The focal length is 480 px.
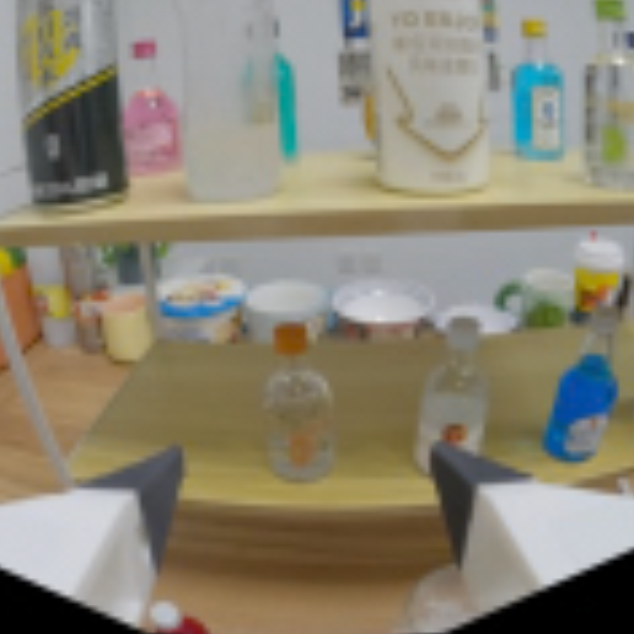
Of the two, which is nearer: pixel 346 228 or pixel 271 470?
pixel 346 228

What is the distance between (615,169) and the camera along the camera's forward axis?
0.180m

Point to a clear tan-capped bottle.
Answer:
[228, 56]

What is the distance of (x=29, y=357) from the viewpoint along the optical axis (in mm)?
708

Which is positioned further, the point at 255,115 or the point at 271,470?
the point at 271,470

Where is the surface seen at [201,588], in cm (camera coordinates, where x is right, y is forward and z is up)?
(-9.5, 35.2, -24.4)

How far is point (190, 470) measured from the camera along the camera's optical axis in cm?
28.3

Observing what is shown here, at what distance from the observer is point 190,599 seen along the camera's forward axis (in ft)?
1.118

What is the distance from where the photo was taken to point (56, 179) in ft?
0.626

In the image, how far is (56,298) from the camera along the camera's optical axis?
2.276 feet

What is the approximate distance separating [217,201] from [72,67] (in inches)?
3.76

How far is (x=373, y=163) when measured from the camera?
11.39 inches

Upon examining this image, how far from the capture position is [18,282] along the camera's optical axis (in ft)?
2.185

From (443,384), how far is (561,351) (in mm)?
196

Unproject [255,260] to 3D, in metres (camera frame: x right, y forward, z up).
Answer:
(-0.284, 2.143, 0.256)

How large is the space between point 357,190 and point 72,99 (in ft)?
0.464

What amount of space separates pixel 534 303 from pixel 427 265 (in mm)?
1468
